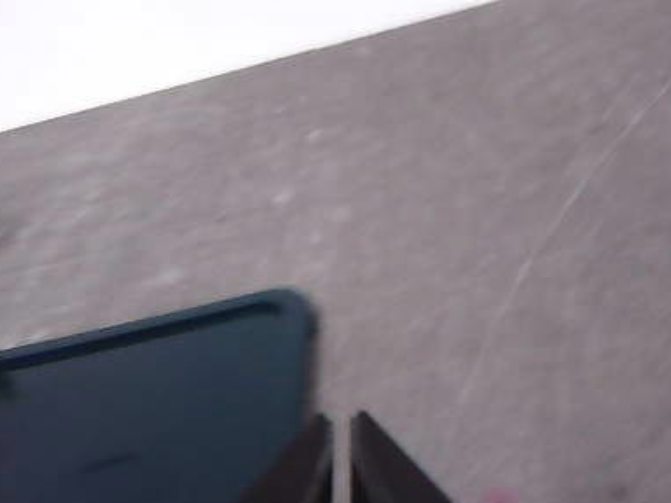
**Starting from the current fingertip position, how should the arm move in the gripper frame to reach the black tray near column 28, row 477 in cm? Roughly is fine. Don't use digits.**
thirteen centimetres to the left, then thirteen centimetres down, then seventeen centimetres forward

